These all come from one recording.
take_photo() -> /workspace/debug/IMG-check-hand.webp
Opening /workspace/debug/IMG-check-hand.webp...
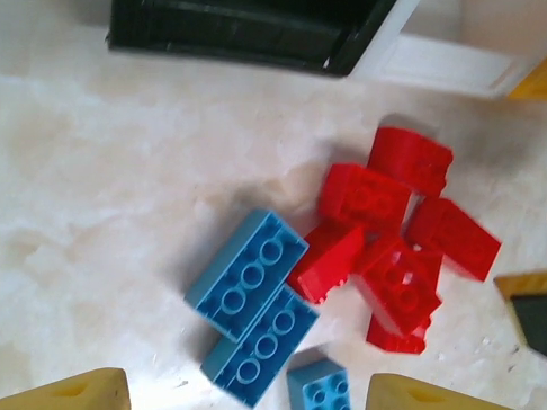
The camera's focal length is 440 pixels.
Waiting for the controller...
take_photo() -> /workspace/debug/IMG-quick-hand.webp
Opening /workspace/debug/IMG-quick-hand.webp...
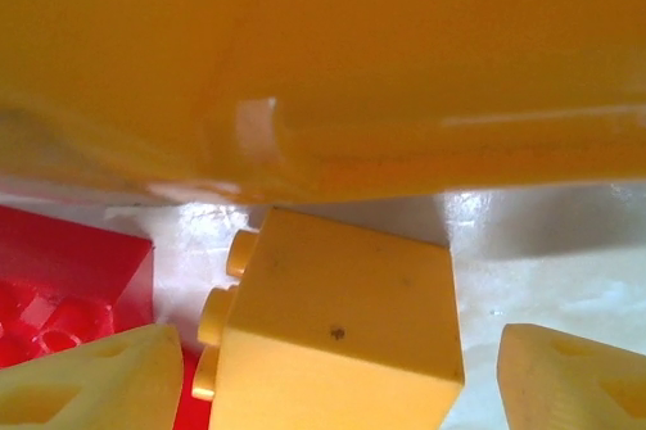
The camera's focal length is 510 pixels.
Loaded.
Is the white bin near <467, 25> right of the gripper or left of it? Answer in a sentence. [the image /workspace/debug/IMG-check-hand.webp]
To grasp the white bin near <467, 25>, the jaws have to slide right.
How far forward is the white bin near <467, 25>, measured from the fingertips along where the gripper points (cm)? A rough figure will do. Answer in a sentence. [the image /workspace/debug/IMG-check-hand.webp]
Only counting the approach direction, the white bin near <467, 25> is forward of the fingertip plane by 25 centimetres.
